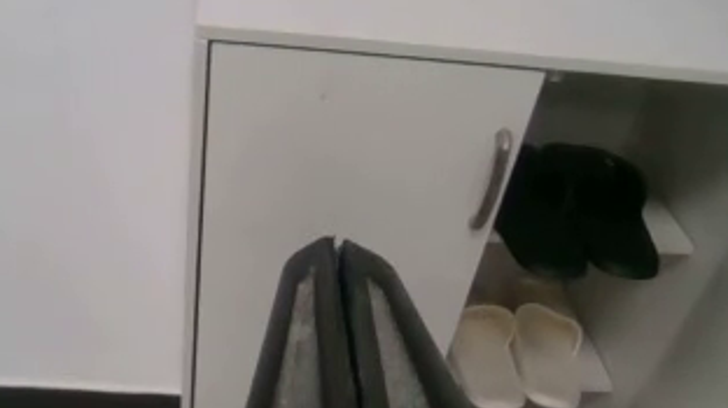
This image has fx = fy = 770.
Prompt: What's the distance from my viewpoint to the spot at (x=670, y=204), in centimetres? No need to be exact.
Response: 74 cm.

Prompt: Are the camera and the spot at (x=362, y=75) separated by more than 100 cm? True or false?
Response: False.

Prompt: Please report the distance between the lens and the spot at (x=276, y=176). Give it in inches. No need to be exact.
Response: 20 in.

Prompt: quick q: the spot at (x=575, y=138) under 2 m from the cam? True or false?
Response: True.

